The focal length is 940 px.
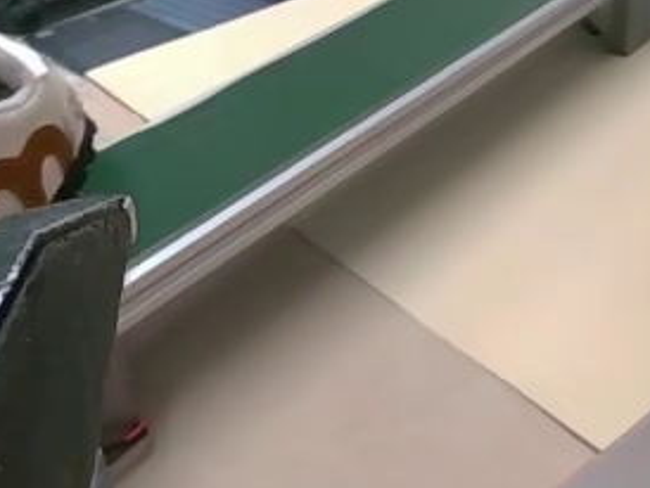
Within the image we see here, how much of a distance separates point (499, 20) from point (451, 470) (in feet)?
0.87

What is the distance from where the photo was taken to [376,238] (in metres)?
0.46

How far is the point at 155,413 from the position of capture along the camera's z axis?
38.0cm

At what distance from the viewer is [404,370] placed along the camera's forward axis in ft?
1.27

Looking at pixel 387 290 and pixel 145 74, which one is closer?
pixel 387 290

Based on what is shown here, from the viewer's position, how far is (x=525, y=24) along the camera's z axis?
50.0cm

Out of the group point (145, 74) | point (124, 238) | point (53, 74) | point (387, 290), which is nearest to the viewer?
point (124, 238)

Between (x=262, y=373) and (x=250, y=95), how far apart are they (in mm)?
143

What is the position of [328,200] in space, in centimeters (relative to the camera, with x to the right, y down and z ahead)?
(0.3, -2.4, 49.4)

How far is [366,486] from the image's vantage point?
340mm

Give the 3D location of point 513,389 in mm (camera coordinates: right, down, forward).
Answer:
(75, 57, 372)

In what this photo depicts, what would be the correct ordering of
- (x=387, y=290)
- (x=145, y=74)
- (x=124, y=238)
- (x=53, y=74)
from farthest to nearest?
(x=145, y=74) → (x=387, y=290) → (x=53, y=74) → (x=124, y=238)

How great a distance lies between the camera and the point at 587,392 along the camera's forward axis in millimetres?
367

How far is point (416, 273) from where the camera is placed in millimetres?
436

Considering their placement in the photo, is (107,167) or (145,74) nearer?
(107,167)

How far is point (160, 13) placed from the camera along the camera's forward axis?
0.97 meters

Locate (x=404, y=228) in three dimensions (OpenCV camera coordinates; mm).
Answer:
(40, -8, 468)

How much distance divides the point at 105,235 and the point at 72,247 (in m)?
0.01

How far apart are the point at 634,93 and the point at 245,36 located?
28.9 centimetres

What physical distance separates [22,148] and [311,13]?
0.42 metres

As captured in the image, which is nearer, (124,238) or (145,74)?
(124,238)

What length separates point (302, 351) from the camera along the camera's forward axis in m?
0.40

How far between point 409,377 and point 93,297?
300 millimetres
